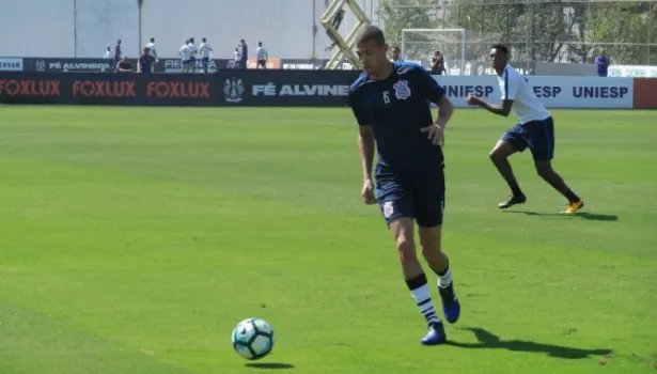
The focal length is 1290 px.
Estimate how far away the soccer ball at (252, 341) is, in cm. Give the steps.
Edge pixels: (231, 338), (274, 338)
Physical span ≈ 26.4 cm
Apparent span = 274 - 231 = 43 px
Depth = focal length × physical span / apparent span = 1290 × 26.4 / 43 = 792.0 cm
